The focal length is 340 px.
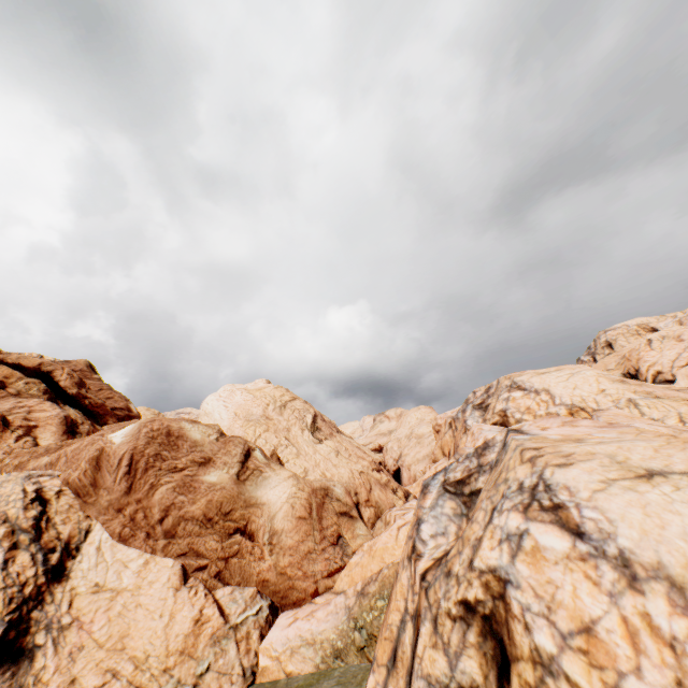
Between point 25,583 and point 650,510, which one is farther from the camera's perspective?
point 25,583

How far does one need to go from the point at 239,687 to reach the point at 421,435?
2074 inches

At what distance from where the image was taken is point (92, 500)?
19.6 m

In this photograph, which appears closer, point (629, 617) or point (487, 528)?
point (629, 617)

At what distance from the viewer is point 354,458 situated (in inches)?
1240

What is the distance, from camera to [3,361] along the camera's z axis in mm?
33188

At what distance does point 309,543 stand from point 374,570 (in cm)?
414

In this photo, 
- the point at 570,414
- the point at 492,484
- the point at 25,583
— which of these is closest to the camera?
the point at 492,484

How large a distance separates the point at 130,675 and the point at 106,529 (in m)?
7.47

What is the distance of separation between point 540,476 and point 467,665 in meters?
3.72

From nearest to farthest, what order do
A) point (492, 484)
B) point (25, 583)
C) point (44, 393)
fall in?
point (492, 484) → point (25, 583) → point (44, 393)

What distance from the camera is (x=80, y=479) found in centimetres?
1977

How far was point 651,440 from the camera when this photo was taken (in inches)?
288

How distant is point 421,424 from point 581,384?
4278cm

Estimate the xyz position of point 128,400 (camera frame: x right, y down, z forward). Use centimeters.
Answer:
(-2814, 737, 4491)

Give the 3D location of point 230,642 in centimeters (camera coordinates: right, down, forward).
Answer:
(-526, 1383, 1595)

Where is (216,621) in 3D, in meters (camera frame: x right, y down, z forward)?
(-6.08, 13.25, 16.41)

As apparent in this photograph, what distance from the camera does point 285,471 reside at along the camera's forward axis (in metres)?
23.3

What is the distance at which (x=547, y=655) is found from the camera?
515 cm

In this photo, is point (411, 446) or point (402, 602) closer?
point (402, 602)

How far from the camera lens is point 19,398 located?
103 ft

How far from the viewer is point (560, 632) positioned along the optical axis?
5.17 m

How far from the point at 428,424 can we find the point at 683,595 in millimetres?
65947
